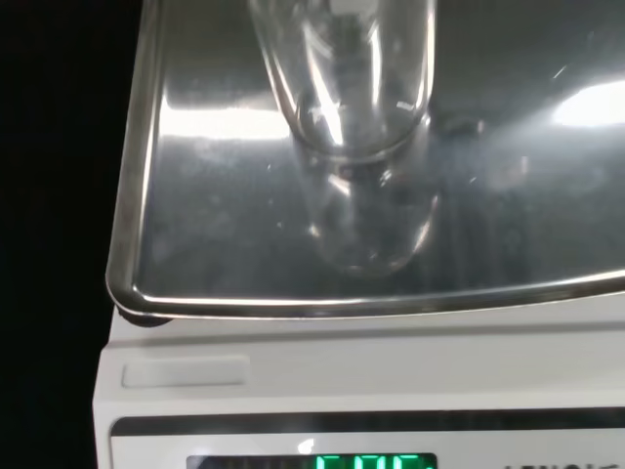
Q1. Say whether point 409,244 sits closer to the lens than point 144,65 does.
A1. yes

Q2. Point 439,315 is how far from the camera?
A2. The distance between the lens and point 439,315 is 188 mm.

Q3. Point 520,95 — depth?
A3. The camera sees point 520,95 at a depth of 199 mm.

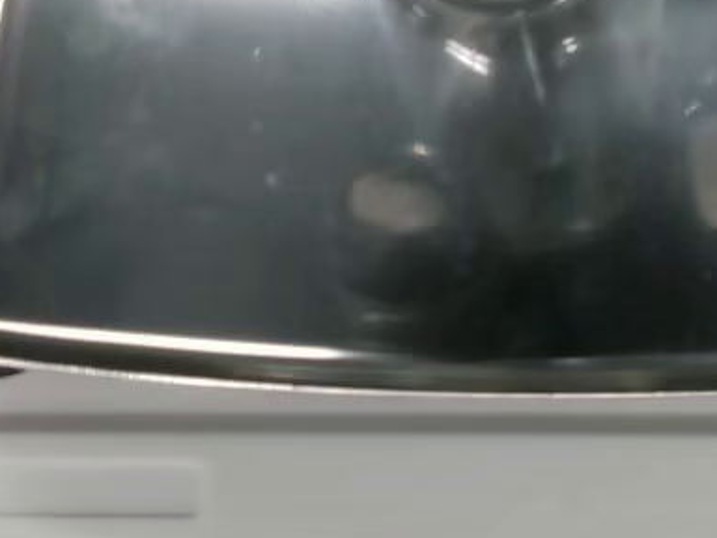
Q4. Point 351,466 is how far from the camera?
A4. The distance between the lens and point 351,466 is 169 mm.

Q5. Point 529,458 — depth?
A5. The camera sees point 529,458 at a depth of 165 mm.

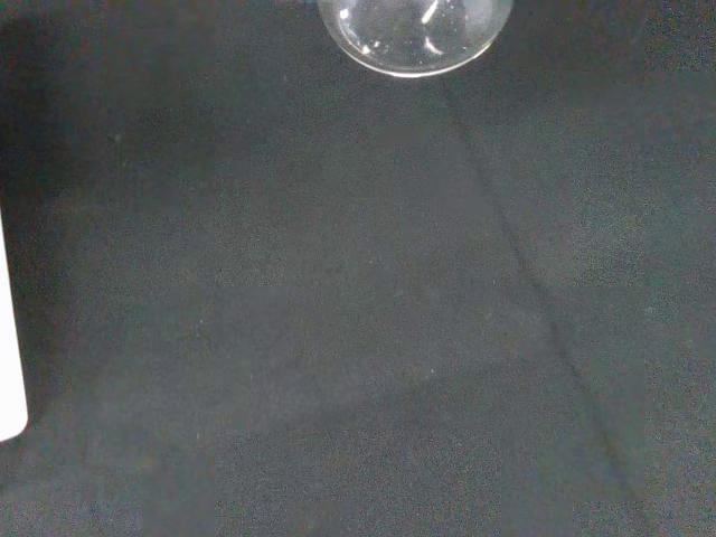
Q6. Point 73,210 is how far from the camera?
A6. The distance between the lens and point 73,210 is 379 mm.

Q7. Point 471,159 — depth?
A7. The camera sees point 471,159 at a depth of 380 mm.

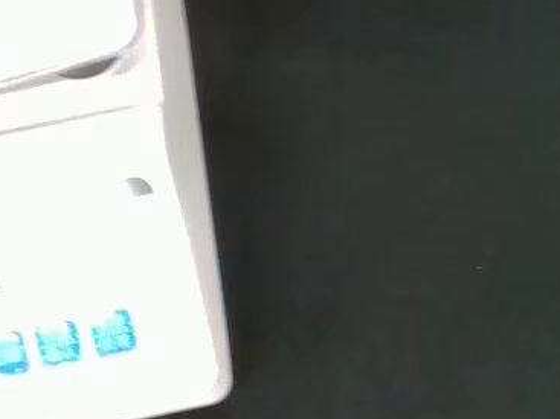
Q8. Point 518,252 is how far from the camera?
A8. The distance between the lens and point 518,252 is 305 mm.

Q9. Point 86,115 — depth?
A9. The camera sees point 86,115 at a depth of 292 mm.

